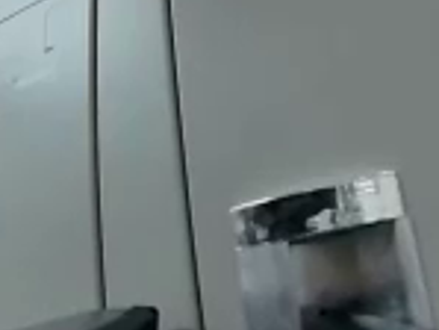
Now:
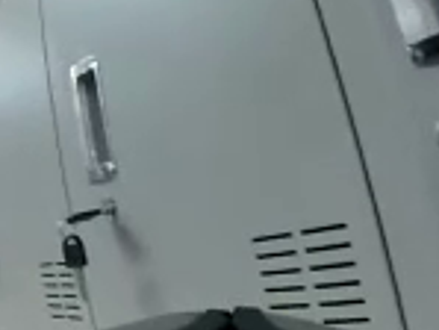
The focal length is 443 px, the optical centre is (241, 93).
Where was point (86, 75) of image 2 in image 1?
out of view
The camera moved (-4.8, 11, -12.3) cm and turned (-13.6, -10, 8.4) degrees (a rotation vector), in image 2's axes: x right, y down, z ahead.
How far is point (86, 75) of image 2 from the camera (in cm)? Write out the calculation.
In image 1: out of view, so can't triangulate
Depth by eye ~ 38.3 cm
